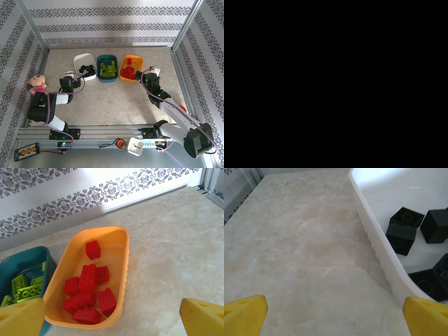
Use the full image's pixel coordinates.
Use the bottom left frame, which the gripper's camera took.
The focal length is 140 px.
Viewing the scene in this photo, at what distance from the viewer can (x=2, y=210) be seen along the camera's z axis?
18.69 inches

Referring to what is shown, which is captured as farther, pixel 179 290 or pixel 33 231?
pixel 33 231

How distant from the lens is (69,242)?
0.36 meters

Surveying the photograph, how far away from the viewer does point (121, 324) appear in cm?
26.6

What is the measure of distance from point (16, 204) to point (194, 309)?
57.6cm

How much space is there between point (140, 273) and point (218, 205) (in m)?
0.32

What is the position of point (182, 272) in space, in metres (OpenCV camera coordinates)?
(0.153, 0.041, 0.298)

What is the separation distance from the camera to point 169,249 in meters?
0.35

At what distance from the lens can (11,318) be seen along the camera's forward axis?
0.213 ft

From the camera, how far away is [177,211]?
427mm

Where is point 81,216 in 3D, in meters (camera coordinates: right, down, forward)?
(-0.121, -0.146, 0.536)

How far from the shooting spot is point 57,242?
495mm

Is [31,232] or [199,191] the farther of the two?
[31,232]

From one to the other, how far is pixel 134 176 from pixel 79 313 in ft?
1.46

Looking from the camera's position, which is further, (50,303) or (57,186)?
(57,186)

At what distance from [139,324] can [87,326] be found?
0.10m

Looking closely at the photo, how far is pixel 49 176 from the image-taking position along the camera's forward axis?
1.382 feet

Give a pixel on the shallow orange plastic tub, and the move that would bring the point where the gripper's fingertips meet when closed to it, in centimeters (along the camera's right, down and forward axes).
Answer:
[126, 255], offset (2.8, -3.1, 19.1)
